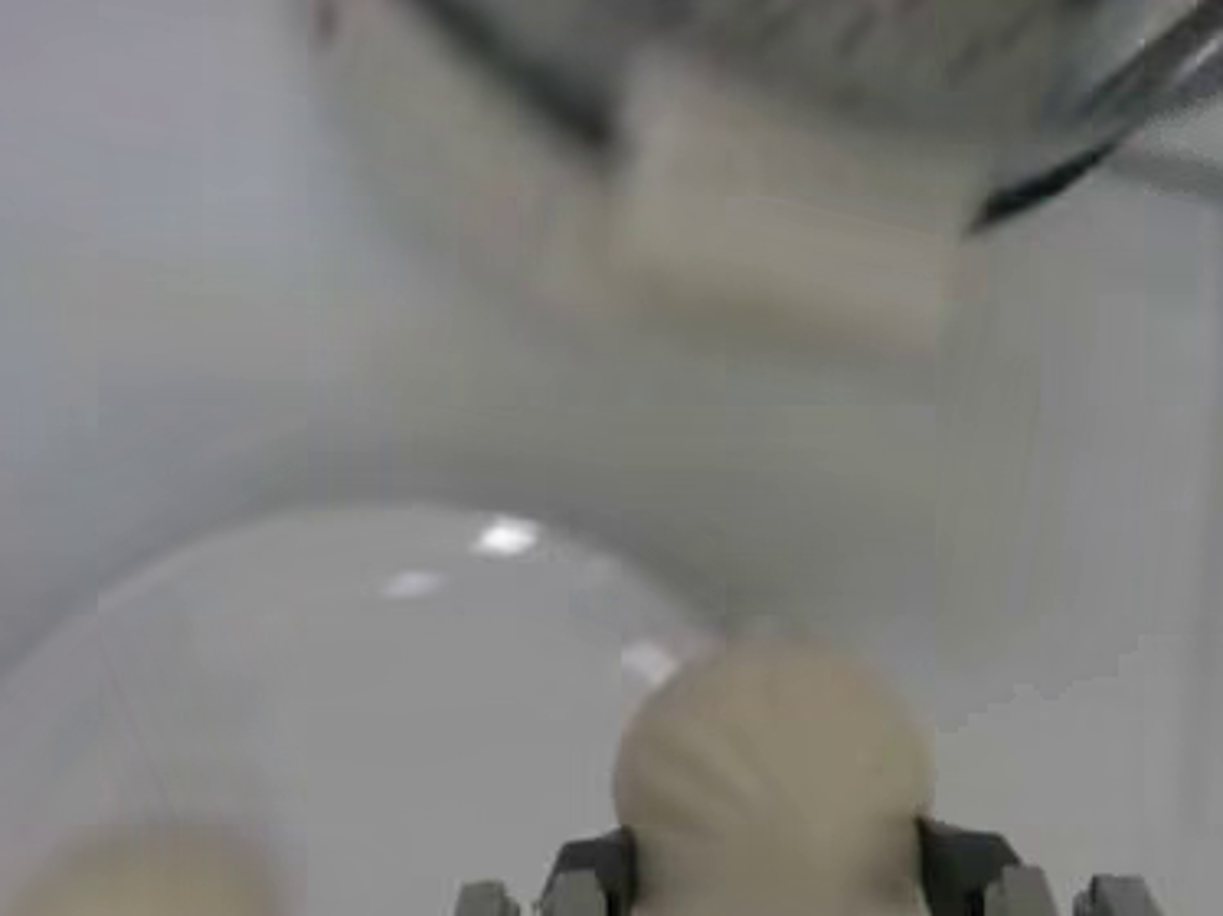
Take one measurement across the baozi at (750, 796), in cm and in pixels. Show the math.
True span: about 6.6 cm
Opposite edges: (616, 796), (930, 796)
Apparent span = 930 - 616 = 314 px
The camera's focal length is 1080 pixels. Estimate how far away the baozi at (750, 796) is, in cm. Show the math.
Distance = focal length * true span / apparent span = 1080 * 6.6 / 314 = 22.7 cm
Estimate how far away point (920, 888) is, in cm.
22.1
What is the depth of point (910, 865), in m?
0.22
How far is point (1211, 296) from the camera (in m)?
0.53
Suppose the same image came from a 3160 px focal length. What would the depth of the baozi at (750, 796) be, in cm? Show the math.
Distance = focal length * true span / apparent span = 3160 * 6.6 / 314 = 66.4 cm
